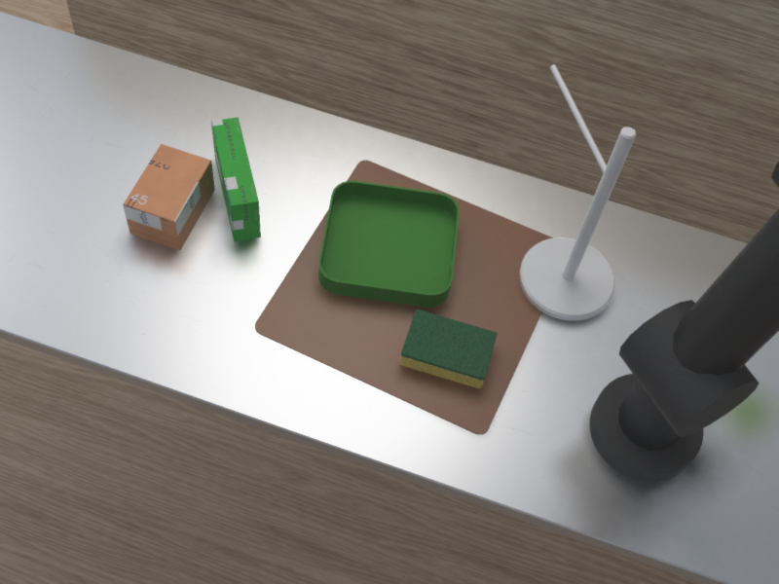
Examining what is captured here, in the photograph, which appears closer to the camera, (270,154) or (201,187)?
(201,187)

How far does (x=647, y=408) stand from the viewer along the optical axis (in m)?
1.191

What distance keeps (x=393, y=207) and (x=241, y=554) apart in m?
0.755

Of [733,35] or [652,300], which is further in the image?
[733,35]

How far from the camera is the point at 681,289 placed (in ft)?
4.701

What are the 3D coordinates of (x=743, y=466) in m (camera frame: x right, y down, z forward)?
(0.460, 0.227, 1.293)

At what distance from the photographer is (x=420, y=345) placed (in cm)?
131.2

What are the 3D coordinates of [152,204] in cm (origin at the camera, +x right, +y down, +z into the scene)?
(-32.3, -11.9, 135.5)

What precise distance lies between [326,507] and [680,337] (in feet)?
3.153

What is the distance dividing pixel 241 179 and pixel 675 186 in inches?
33.70

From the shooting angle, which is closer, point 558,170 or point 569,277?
point 569,277

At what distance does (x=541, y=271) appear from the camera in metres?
1.411

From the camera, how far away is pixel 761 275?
0.990m

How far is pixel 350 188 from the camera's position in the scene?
145.7 centimetres

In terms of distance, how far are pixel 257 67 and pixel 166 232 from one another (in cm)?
66.2

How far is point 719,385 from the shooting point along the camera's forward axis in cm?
108.7

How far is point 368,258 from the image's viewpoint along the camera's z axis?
141.3 cm

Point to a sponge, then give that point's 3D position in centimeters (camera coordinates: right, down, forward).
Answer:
[448,348], at (7.8, 7.5, 131.2)
